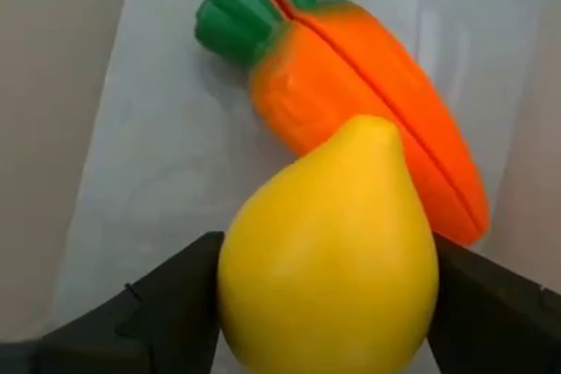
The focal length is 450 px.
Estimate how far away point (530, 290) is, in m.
0.07
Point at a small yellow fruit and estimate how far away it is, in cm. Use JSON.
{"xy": [329, 276], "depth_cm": 7.2}
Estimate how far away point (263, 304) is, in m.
0.07
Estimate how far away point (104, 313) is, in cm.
6.5
